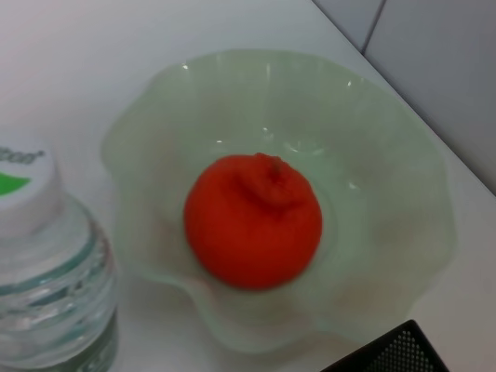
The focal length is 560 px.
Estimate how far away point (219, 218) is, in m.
0.33
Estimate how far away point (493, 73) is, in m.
0.41
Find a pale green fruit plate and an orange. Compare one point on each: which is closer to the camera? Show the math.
Pale green fruit plate: at (394, 157), depth ≈ 41.0 cm
Orange: at (253, 221), depth ≈ 32.6 cm
Compare the depths: 32.6 < 41.0
Closer: orange
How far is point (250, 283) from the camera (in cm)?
33.2
